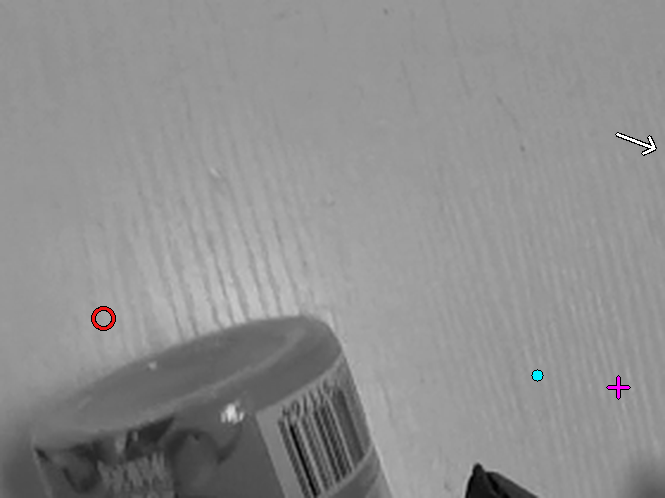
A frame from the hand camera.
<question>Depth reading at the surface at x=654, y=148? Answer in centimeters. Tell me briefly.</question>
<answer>Roughly 27.8 cm from the viewpoint.</answer>
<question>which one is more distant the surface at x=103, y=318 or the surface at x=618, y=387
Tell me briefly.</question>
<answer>Probably the surface at x=618, y=387.</answer>
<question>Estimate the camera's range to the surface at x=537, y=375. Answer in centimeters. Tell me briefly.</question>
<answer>Estimated at 25.1 cm.</answer>
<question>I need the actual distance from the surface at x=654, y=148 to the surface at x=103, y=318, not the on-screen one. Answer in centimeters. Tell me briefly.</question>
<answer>16.2 cm or so.</answer>
